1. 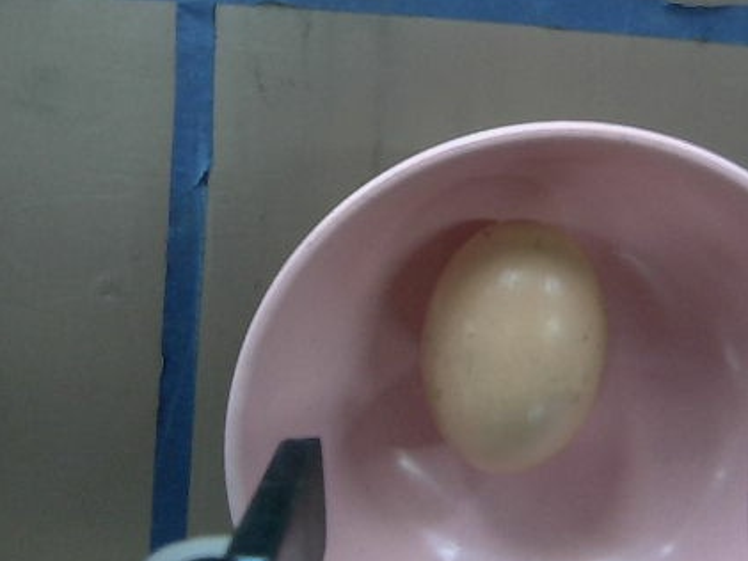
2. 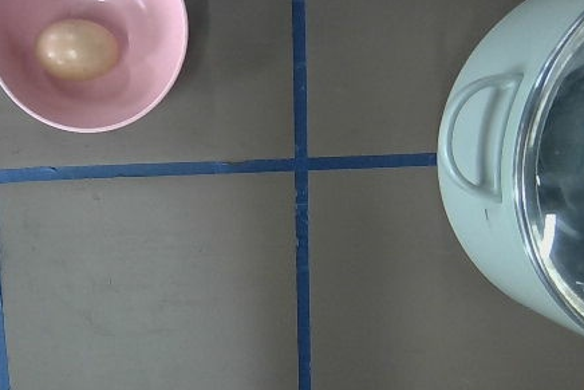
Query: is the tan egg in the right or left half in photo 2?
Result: left
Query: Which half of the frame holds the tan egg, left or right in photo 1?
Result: right
